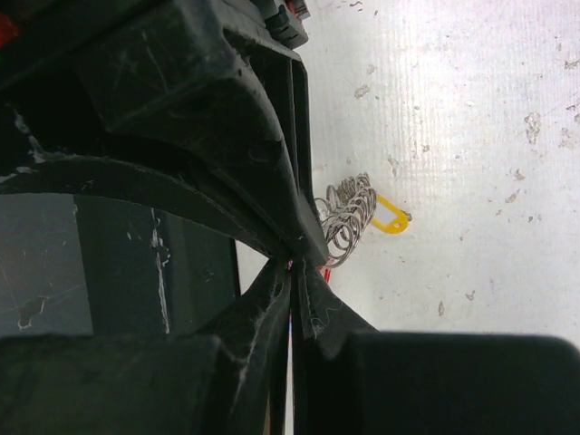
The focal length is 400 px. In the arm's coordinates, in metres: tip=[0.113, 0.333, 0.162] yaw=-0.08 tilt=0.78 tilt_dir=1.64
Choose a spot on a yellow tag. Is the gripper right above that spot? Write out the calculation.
Yellow tag: at (390, 221)
Where the gripper would land: (324, 219)
Gap right in the picture ≈ 0.050 m
Gap up in the picture ≈ -0.001 m
Picture right, in the arm's axes = (cos(yaw), sin(yaw)) = (cos(-0.08), sin(-0.08)) = (0.997, -0.080)
Picture up, in the arm's axes = (-sin(yaw), cos(yaw)) = (0.080, 0.997)
Move = gap right × picture right + gap up × picture up = 0.050 × (0.997, -0.080) + (-0.001) × (0.080, 0.997) = (0.050, -0.005) m
Goal = tip + move = (0.113, 0.333) + (0.050, -0.005) = (0.163, 0.328) m
Length of the move = √(0.050² + (-0.005)²) = 0.050 m
Lined up (within 0.02 m)? 0.050 ≥ 0.02, so no
